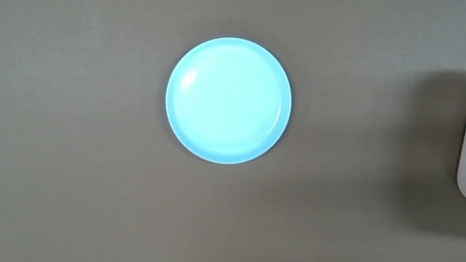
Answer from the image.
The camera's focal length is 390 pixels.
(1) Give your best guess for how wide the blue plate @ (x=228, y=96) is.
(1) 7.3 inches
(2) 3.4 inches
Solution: (1)
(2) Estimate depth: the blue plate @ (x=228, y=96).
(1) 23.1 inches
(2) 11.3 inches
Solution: (1)
